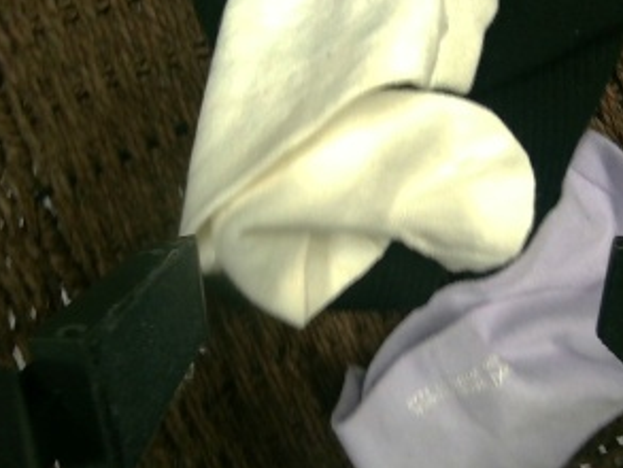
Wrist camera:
Need to know the nearer one: pixel (237,222) or the lavender sock @ (511,371).
=> Pixel (237,222).
How far into the scene is the white sock @ (341,171), counting from the camera? Roughly is fine.
=> Approx. 14 cm.
What's the depth of pixel (398,147) in this frame? Roughly is fine.
=> Approx. 14 cm.
how far away is the black sock @ (556,67) from the camera in this shot
Roughly is fine.
=> Approx. 16 cm.
How far is the white sock @ (341,171) from the lavender sock @ (511,371)? Roughly is fine.
=> Approx. 10 cm.
